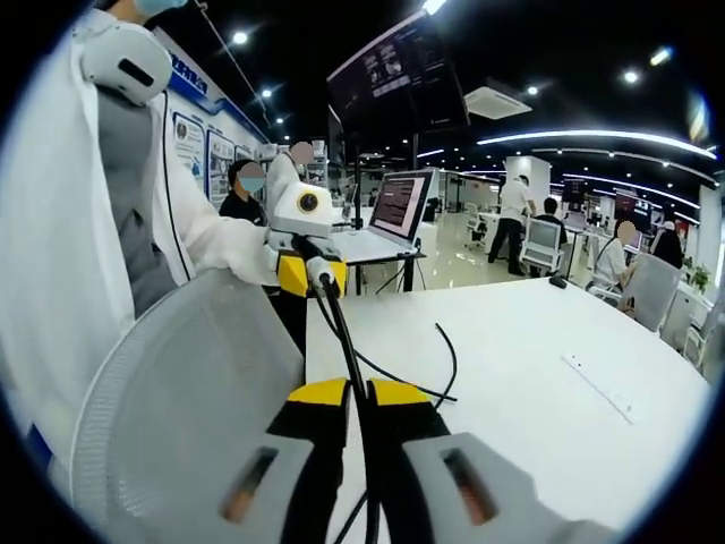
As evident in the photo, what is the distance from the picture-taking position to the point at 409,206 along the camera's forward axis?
716 mm

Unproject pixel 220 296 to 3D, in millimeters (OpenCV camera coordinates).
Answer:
(-206, 34, 299)

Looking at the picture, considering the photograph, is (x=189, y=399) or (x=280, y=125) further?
(x=280, y=125)

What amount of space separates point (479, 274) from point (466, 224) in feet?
6.534

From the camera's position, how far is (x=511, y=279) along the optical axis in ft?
9.738

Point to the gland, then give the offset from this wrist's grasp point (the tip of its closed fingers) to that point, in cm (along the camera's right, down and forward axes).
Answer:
(322, 273), offset (-3.8, -6.1, 7.2)

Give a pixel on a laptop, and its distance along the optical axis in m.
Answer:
(399, 204), 0.776 m

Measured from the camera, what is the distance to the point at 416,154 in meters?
0.733

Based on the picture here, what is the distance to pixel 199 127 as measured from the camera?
169.9cm

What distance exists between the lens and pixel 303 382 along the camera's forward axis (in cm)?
41.0

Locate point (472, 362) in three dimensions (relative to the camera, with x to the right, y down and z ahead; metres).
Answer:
(0.231, 0.188, 0.439)

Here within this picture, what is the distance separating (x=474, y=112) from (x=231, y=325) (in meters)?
3.967

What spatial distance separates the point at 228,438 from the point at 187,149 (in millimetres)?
2435

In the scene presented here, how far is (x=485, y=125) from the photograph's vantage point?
3644mm

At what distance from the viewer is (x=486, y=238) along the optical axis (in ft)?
13.078

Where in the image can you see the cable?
(346,340)

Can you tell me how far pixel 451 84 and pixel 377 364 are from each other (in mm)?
667

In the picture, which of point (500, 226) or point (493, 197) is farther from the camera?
point (493, 197)

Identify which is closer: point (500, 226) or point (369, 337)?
point (369, 337)

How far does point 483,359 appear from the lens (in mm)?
442
